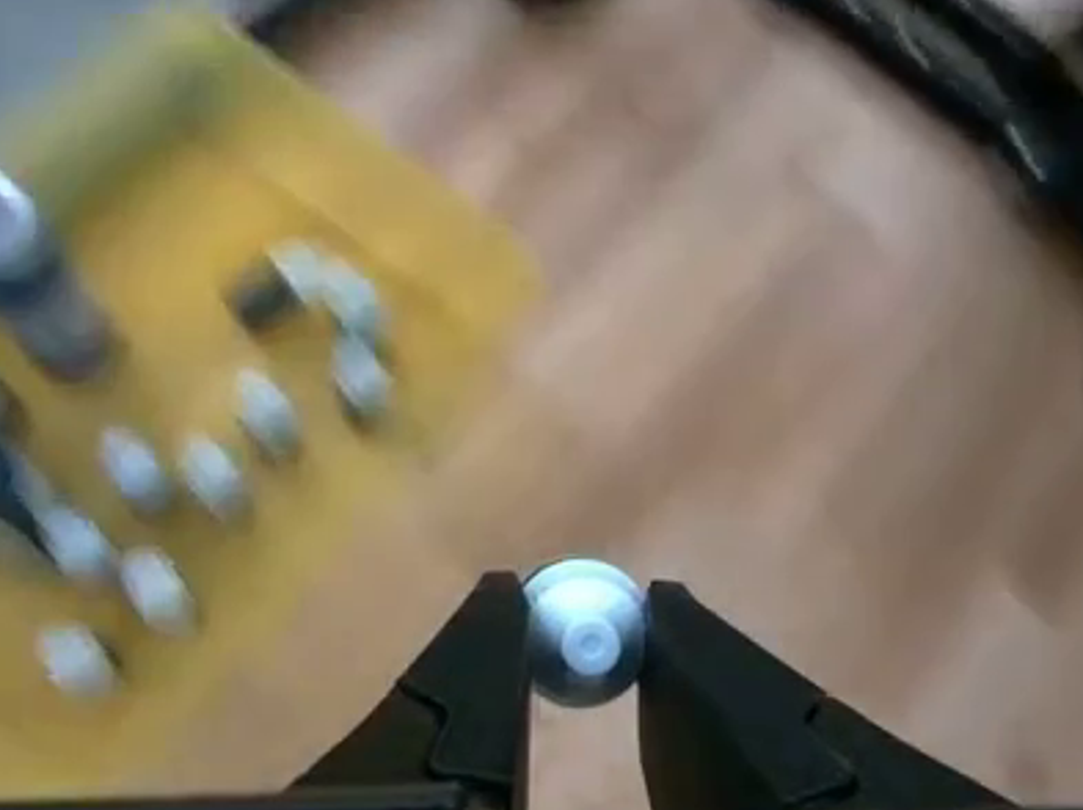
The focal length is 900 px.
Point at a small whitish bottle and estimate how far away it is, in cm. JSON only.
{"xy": [582, 632], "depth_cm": 9.9}
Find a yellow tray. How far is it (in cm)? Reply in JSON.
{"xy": [359, 439], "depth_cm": 36.1}
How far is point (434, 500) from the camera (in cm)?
35.8
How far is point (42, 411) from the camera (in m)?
0.344
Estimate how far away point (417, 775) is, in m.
0.062
